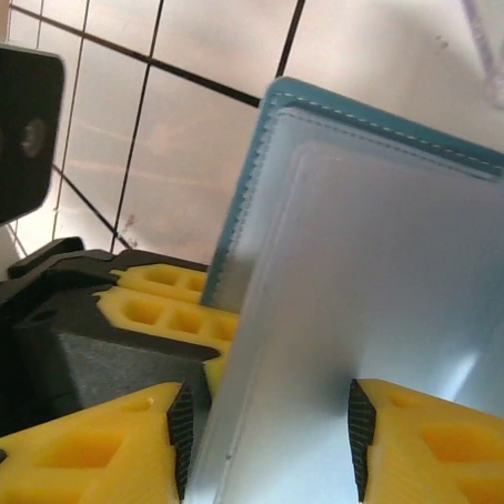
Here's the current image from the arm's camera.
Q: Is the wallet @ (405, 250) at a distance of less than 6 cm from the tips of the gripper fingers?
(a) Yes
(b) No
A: (a) Yes
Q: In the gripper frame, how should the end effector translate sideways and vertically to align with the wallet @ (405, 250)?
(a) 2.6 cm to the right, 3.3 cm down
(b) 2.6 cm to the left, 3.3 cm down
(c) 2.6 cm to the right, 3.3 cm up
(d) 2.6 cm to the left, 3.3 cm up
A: (c) 2.6 cm to the right, 3.3 cm up
